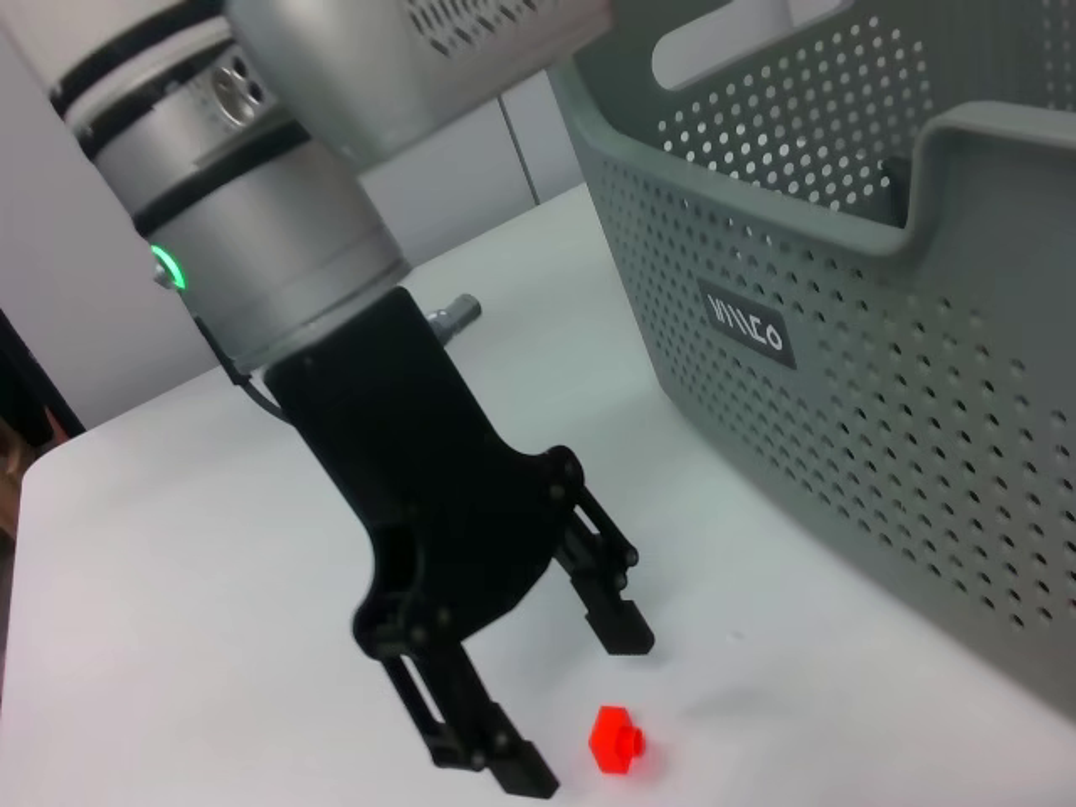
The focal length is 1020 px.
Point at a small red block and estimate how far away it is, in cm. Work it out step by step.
Position in the image: (616, 738)
Edge pixels: (614, 773), (622, 707)
Size in the image = sqrt((622 - 614)**2 + (773 - 707)**2) = 66 px
True size ~ 2.1 cm
Depth = focal length * true size / size in the image = 1020 * 2.1 / 66 = 32.5 cm
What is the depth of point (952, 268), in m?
0.230
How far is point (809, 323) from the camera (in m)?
0.300
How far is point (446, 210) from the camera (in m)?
0.800
